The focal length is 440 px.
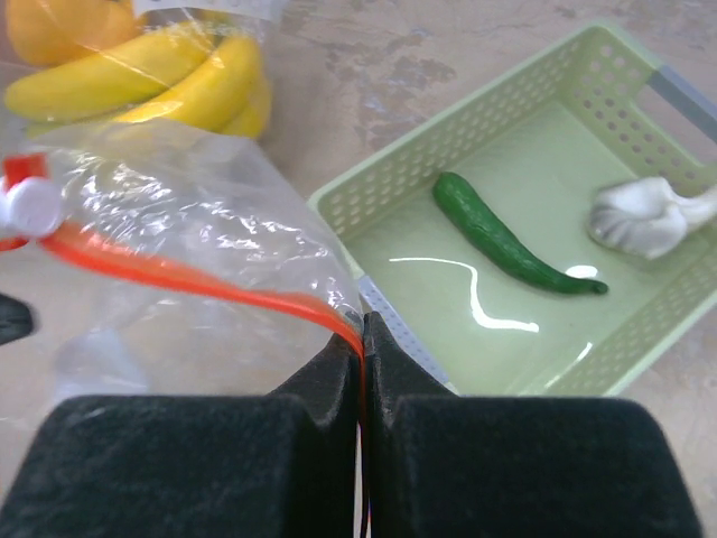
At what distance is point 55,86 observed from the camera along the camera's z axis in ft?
0.926

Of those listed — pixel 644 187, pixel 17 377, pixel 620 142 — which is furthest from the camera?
pixel 620 142

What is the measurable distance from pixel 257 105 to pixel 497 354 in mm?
264

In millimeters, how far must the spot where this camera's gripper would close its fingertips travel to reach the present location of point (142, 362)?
144

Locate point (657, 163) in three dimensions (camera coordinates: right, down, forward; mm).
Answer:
(246, -95, 368)

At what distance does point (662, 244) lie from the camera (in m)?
0.329

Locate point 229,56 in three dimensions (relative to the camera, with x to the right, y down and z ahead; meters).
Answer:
(-0.094, -0.150, 0.300)

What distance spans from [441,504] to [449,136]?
33.3 cm

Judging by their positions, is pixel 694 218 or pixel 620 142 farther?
pixel 620 142

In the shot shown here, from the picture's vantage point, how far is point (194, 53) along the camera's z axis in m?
0.292

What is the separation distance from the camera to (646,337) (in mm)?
281

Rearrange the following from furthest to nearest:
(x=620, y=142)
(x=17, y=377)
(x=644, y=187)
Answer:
(x=620, y=142) → (x=644, y=187) → (x=17, y=377)

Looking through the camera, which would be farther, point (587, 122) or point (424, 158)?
point (587, 122)

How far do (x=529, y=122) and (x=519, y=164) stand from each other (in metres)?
0.047

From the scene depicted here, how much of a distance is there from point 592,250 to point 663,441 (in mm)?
373

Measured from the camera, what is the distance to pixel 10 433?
12.30 inches

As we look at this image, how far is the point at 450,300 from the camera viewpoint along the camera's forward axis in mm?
349

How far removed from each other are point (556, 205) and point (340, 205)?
0.196 meters

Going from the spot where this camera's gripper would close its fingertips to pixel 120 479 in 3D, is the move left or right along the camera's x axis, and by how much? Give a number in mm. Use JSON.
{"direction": "left", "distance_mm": 16}

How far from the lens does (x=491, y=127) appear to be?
1.225 ft

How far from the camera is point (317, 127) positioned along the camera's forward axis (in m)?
0.403

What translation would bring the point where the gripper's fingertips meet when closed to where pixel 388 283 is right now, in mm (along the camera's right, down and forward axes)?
(19, -9, 203)

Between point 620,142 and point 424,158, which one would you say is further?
point 620,142

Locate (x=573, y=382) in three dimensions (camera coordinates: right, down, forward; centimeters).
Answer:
(14.9, 7.8, 31.5)

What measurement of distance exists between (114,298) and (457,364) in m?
0.235

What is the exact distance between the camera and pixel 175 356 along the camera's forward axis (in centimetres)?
22.7

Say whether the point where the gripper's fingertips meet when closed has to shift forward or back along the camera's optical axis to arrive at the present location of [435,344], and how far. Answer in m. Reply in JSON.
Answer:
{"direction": "forward", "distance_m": 0.189}
